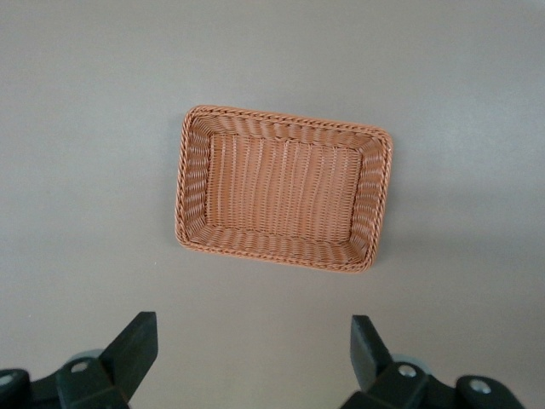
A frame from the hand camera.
Along the camera's viewing axis, the spot at (386, 293) is 62.3 cm out.
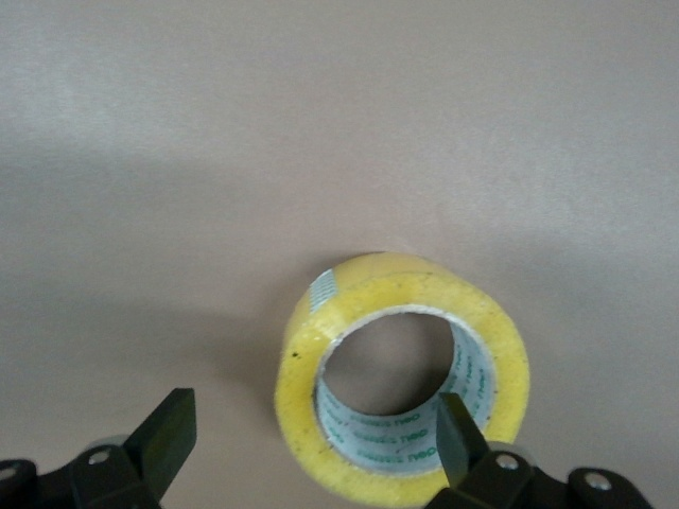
Along the camera's viewing axis, the spot at (661, 124) is 20.6 cm out.
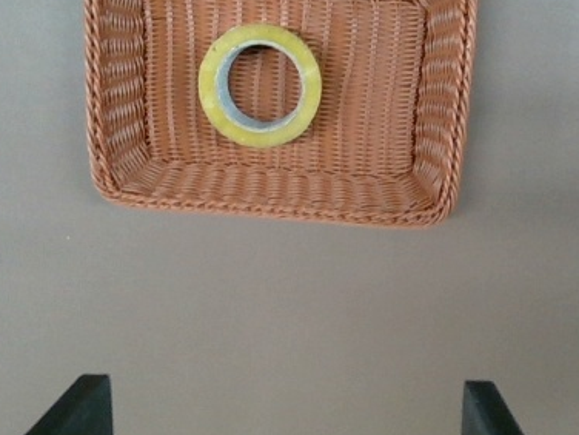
Along the camera's viewing axis, the spot at (370, 307) is 64.9 cm out.
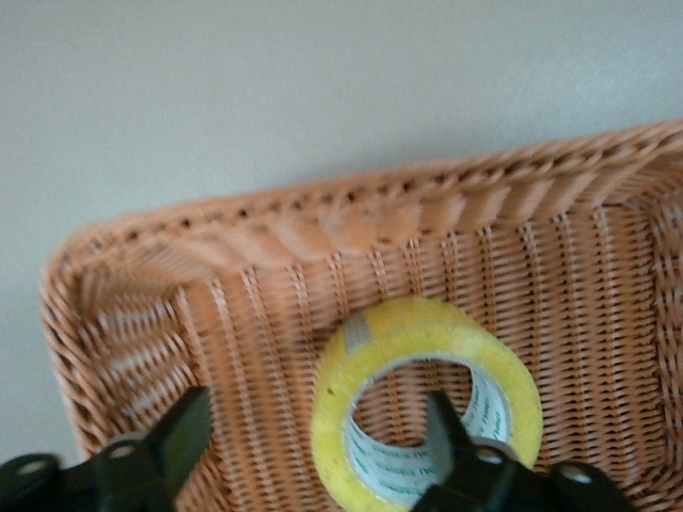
Along the camera's viewing axis, the spot at (539, 216) is 23.1 cm out.
